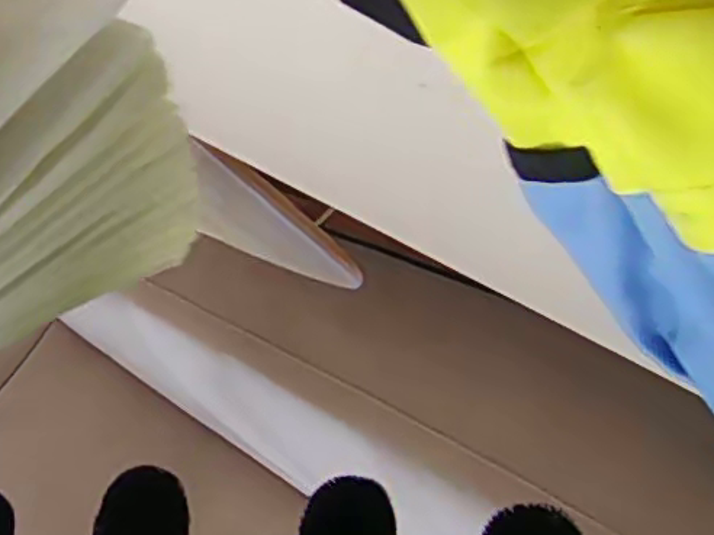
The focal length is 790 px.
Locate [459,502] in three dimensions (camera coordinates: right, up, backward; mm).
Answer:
(58, -144, -517)

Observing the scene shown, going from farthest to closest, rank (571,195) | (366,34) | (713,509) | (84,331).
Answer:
(84,331)
(713,509)
(366,34)
(571,195)

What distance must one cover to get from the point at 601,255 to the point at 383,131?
20.4 cm

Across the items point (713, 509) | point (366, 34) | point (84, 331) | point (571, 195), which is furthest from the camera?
point (84, 331)

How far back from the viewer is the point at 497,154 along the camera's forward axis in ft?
1.301

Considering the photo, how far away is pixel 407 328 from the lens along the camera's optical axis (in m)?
0.588

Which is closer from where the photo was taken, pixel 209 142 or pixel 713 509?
pixel 713 509

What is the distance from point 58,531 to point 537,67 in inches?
19.71

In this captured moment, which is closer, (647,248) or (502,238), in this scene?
(647,248)

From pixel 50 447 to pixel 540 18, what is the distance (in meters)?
0.530

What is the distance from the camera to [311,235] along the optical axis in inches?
24.82

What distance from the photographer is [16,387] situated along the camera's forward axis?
2.061 feet

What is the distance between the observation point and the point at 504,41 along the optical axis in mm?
203

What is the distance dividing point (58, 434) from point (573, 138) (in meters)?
0.505

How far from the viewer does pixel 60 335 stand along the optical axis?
656mm

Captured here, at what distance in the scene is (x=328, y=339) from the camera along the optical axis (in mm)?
592

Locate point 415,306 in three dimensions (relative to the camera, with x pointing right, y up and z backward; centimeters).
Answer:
(3.7, -2.8, -59.9)

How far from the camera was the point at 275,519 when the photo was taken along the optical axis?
0.563 metres

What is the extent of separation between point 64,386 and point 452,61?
51.0cm

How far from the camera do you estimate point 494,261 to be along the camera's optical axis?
1.636 feet

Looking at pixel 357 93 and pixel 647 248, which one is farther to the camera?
pixel 357 93

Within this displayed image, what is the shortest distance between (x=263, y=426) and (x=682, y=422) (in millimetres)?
252

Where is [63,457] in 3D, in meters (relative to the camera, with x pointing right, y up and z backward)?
(-0.229, -0.151, -0.590)
